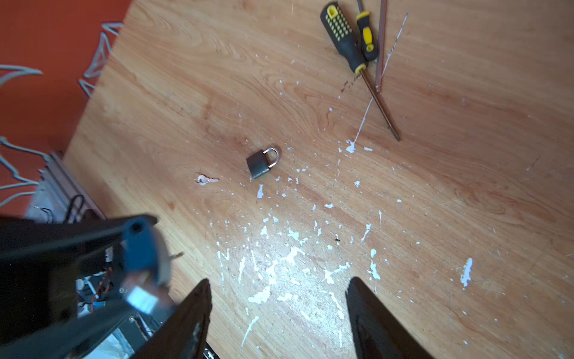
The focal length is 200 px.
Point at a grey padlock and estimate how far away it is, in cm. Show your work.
Location: (259, 163)
Edge pixels: (249, 169), (278, 152)
Span in pixels = √((278 − 249)² + (169 − 152)²) = 34 px
Actual span ≈ 5.0 cm
Distance from the camera = focal length × actual span ÷ span in pixels = 200 × 5.0 ÷ 34 = 29.4 cm
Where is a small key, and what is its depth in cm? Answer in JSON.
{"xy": [206, 179], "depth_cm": 33.8}
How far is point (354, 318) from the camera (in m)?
0.087
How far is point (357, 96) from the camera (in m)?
0.267
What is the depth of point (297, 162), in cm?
28.7
